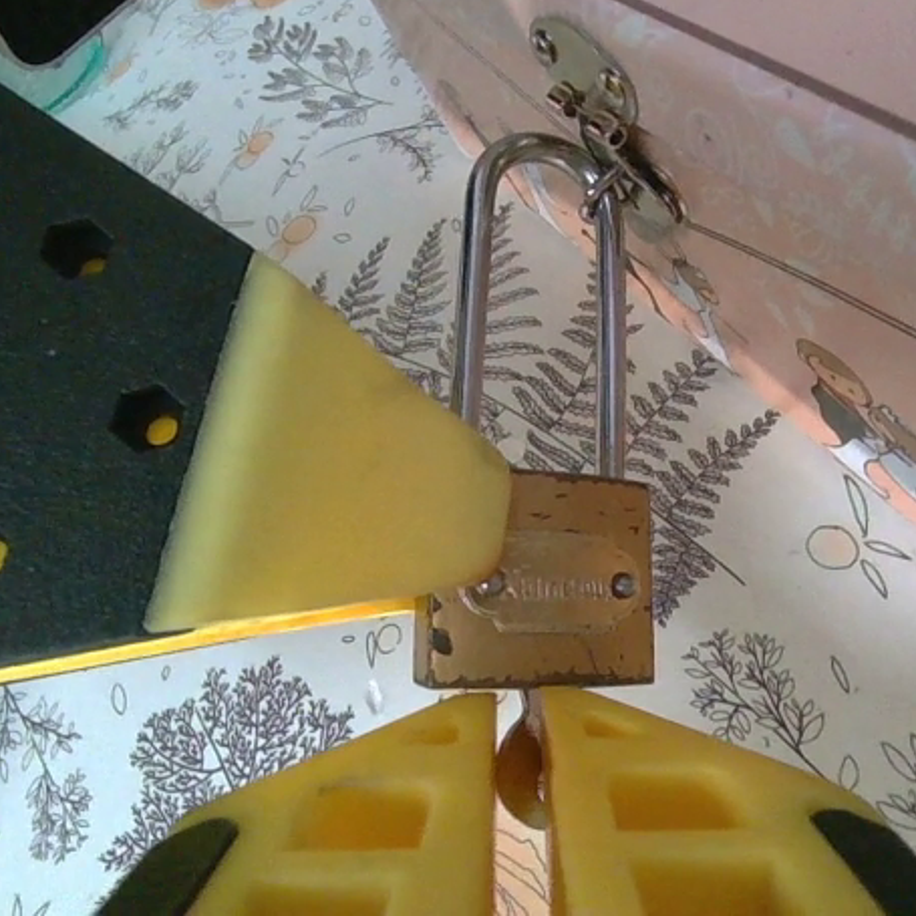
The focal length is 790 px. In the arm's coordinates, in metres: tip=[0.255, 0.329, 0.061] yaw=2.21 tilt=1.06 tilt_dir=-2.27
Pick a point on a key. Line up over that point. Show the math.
Key: at (516, 770)
Going straight down, the gripper lands at: (630, 788)
Gap right in the picture ≈ -0.001 m
Gap up in the picture ≈ -0.004 m
Picture right, in the arm's axes = (cos(yaw), sin(yaw)) = (cos(2.21), sin(2.21)) = (-0.597, 0.803)
Picture up, in the arm's axes = (-sin(yaw), cos(yaw)) = (-0.803, -0.597)
Move = gap right × picture right + gap up × picture up = -0.001 × (-0.597, 0.803) + (-0.004) × (-0.803, -0.597) = (0.004, 0.002) m
Target = tip + move = (0.255, 0.329) + (0.004, 0.002) = (0.259, 0.331) m
Length of the move = √(0.004² + 0.002²) = 0.004 m
Lined up before the move (within 0.02 m)? 0.004 < 0.02, so yes
